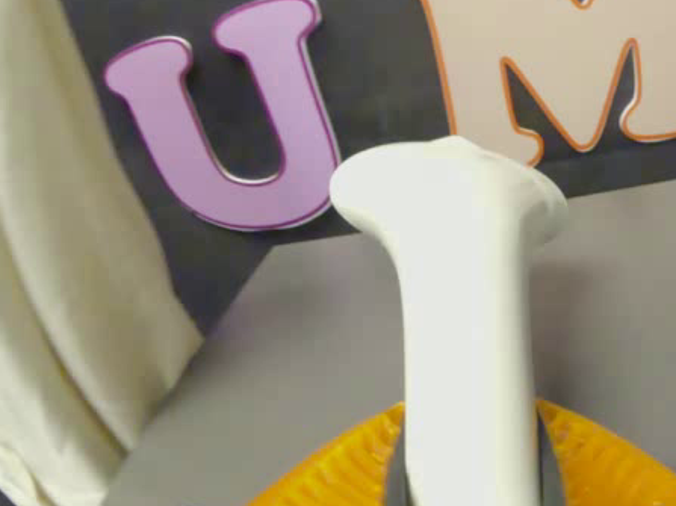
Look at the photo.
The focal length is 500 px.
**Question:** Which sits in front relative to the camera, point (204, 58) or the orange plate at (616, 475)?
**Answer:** the orange plate at (616, 475)

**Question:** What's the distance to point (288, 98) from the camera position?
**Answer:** ~501mm

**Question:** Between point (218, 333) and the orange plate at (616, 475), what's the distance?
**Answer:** ~294mm

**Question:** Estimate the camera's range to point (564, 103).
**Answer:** ~430mm

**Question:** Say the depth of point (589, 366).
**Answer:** ~203mm

